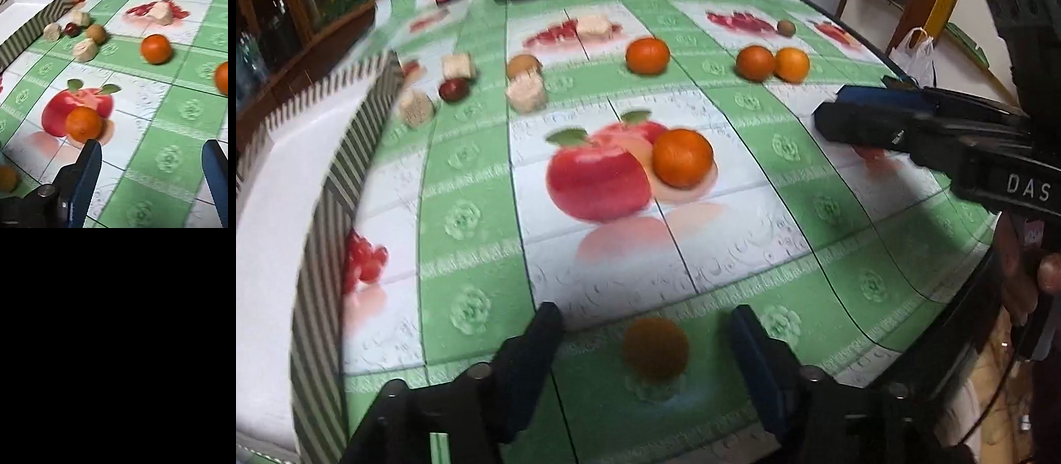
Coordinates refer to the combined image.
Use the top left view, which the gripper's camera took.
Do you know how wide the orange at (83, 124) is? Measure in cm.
Around 3.3 cm across.
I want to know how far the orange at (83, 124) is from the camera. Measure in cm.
Roughly 18.8 cm from the viewpoint.
